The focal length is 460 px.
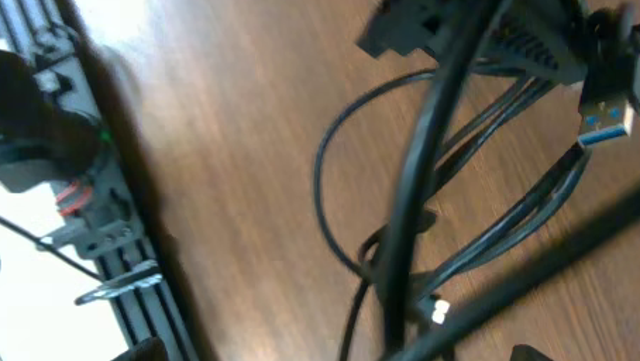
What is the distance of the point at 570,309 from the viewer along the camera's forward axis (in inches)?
15.60

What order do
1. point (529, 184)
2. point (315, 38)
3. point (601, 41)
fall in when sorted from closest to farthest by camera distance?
point (601, 41), point (529, 184), point (315, 38)

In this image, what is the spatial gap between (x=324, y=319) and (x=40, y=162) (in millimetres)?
264

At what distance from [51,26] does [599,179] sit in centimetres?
52.8

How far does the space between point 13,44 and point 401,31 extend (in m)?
0.43

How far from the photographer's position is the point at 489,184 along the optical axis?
0.41 meters

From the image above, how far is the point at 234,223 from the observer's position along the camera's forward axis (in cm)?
43.7

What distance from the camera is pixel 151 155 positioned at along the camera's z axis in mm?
450

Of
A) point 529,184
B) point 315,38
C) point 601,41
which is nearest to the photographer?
point 601,41

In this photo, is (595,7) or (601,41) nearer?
(601,41)

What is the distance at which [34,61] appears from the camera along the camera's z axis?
44.3cm

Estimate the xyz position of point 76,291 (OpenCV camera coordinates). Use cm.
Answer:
(-23.6, 10.8, 45.0)

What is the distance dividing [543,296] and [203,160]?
0.34m

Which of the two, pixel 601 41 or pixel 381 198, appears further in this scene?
pixel 381 198

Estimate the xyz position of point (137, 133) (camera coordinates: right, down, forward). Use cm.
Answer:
(-17.6, -4.5, 45.3)

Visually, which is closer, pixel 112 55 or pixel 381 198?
pixel 381 198

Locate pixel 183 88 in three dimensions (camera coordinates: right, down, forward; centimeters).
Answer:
(-13.0, -8.8, 44.9)

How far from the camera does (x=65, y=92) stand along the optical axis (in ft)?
1.43

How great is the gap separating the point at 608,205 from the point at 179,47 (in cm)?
42.5

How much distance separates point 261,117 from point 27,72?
0.18m

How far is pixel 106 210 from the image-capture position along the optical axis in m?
0.42

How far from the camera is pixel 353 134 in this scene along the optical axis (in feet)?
1.40

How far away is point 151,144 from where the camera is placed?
450 mm
